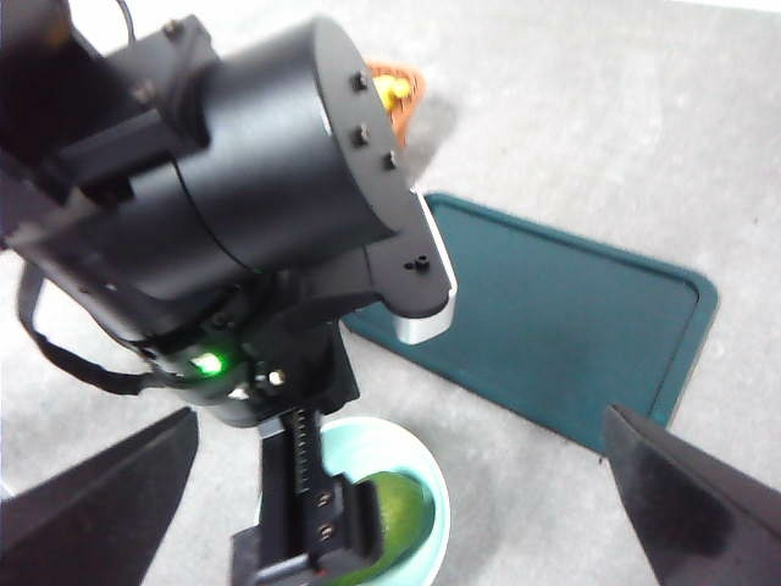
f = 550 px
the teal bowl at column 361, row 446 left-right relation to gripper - left
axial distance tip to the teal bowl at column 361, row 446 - 0.213 metres
